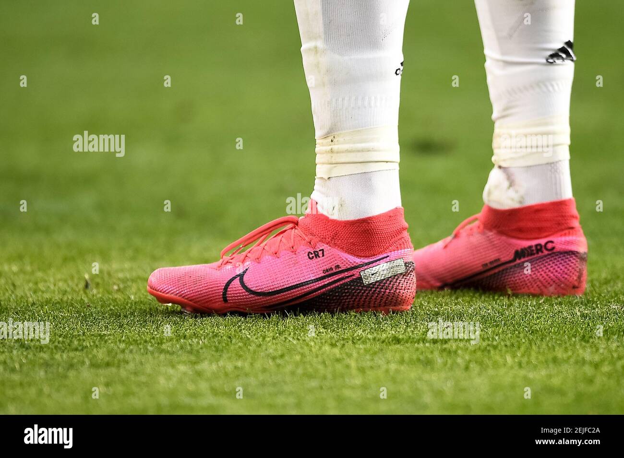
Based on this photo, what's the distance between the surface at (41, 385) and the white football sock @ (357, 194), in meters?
It comes to 0.396 m.
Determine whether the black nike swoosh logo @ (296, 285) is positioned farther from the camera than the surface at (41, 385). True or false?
true
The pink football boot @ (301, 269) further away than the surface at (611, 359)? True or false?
true
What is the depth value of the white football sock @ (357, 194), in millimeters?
I'd estimate 1238 mm.
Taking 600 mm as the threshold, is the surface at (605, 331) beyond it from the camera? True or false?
true
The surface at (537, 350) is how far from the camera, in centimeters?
It's 110.5 cm away.
